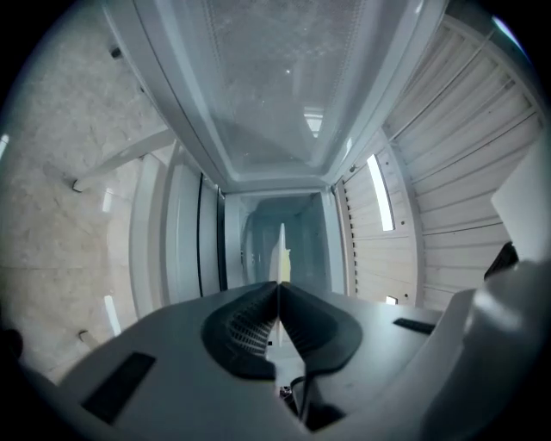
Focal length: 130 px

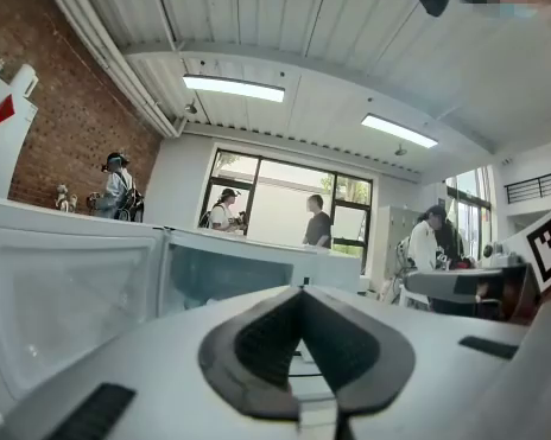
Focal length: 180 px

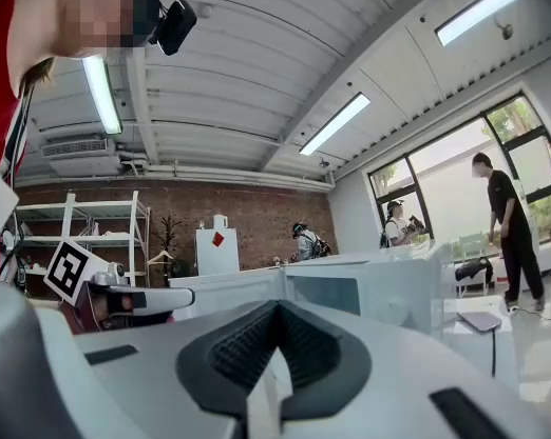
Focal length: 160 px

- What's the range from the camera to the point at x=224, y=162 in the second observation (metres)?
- 3.29 m
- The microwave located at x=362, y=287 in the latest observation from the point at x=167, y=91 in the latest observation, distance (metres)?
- 2.19 m
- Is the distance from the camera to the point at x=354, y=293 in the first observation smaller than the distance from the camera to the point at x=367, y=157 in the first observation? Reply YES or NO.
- NO
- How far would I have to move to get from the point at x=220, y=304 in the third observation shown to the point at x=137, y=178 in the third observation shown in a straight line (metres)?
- 2.80 m
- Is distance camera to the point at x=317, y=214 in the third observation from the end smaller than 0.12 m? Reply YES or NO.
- NO
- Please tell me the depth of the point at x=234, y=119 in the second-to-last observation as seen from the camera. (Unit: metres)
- 2.73 m
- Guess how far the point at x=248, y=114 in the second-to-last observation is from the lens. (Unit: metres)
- 2.53 m
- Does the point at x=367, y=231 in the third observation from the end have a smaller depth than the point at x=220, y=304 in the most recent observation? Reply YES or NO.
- NO
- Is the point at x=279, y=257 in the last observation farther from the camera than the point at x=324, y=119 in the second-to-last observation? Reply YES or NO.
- YES
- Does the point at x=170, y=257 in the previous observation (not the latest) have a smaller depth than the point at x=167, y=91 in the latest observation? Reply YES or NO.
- YES
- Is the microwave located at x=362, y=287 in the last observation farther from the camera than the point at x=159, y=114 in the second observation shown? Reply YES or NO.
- NO
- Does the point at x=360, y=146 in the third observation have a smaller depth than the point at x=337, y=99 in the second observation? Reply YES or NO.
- NO
